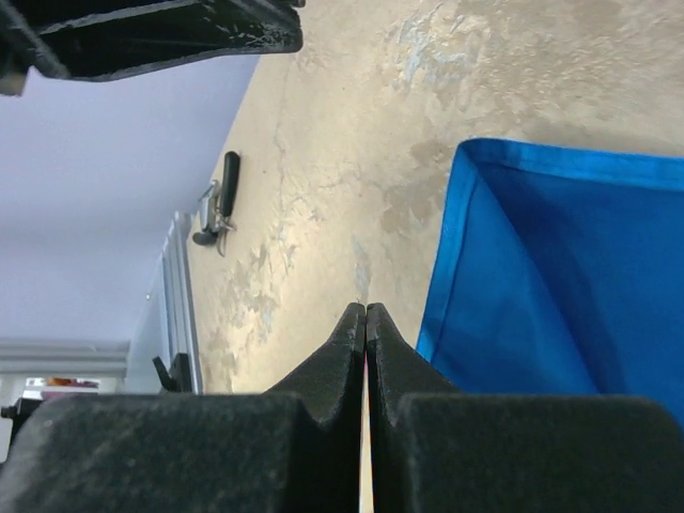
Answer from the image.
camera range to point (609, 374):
12.9 centimetres
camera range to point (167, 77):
47.4 centimetres
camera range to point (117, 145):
51.5 centimetres
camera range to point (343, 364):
9.2 centimetres
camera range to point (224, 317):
42.2 centimetres
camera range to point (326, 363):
9.3 centimetres
